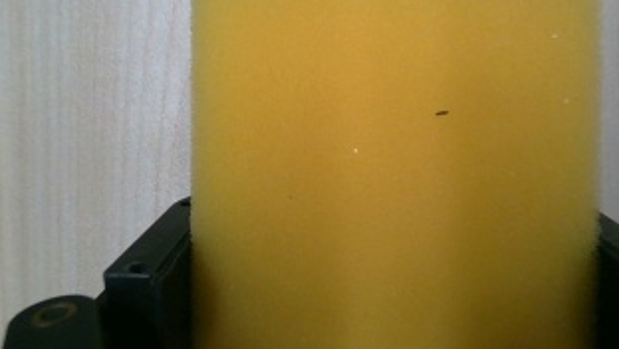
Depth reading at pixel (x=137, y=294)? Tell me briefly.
65 millimetres or so.
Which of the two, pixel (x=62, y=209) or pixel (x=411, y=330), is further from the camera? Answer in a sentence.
Pixel (x=62, y=209) is the more distant one.
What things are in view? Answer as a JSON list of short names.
["yellow sponge", "black gripper parts", "pale wood-grain surface"]
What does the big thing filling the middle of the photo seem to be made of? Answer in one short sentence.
It seems to be made of soft foam.
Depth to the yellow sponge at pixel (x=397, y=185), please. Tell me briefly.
Approximately 61 millimetres.
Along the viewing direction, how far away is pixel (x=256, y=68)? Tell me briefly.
Maybe 63 millimetres.
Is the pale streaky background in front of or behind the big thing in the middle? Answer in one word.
Behind
